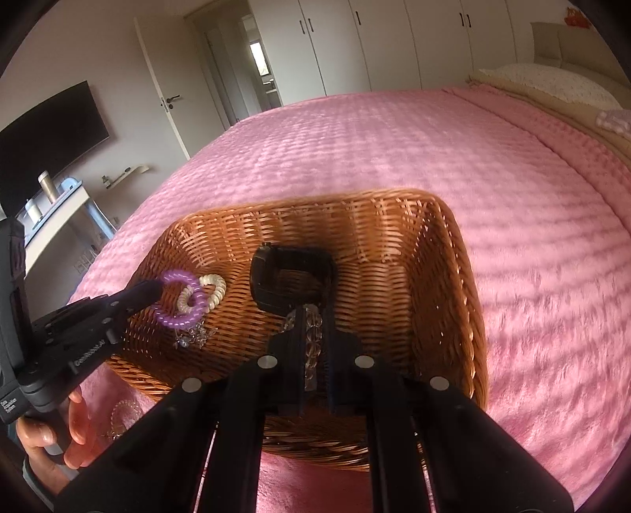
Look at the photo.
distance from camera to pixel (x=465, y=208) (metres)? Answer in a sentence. From where the picture was taken, pixel (x=465, y=208) is about 0.247 metres away.
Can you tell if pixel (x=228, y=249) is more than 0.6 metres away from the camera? no
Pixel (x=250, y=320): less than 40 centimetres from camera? yes
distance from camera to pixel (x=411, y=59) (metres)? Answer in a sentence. Seen from the camera, pixel (x=411, y=59) lies at a depth of 1.279 metres.
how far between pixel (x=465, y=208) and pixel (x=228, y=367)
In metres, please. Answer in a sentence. Pixel (x=465, y=208) and pixel (x=228, y=367) are 0.297 metres apart.
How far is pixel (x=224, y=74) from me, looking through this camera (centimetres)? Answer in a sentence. Relative to the camera, pixel (x=224, y=74) sits at a depth of 278.9 centimetres.
